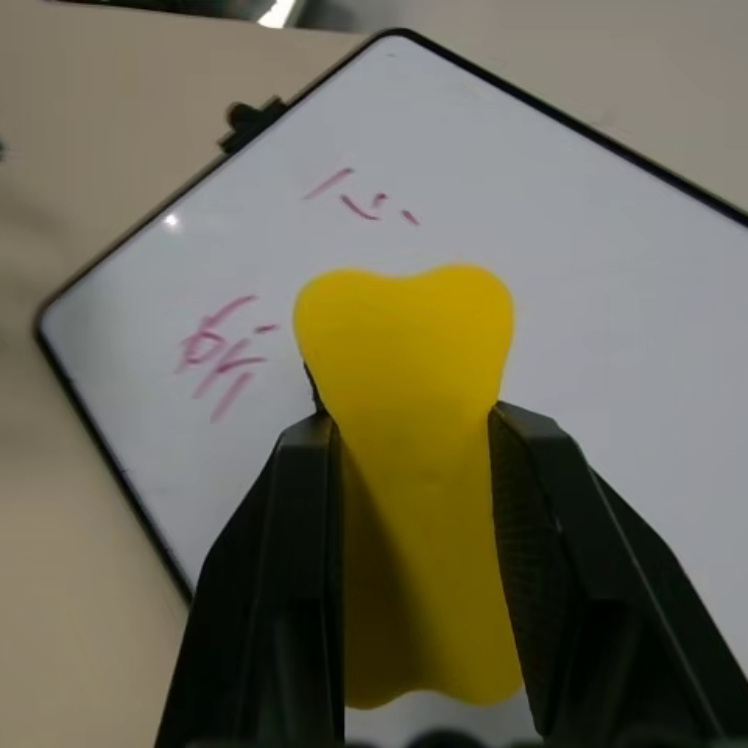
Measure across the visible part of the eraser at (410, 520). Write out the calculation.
Physical size: about 6.2 cm
Endpoints: (401, 276), (417, 689)
Size in pixels = sqrt((417 - 401)^2 + (689 - 276)^2) = 413 px
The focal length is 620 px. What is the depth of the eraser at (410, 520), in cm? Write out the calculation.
Distance = focal length * physical size / size in pixels = 620 * 6.2 / 413 = 9.3 cm
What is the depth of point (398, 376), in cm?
9.6
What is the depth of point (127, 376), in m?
0.21
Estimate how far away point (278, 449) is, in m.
0.08
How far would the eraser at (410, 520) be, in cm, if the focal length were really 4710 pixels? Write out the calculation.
Distance = focal length * physical size / size in pixels = 4710 * 6.2 / 413 = 70.7 cm
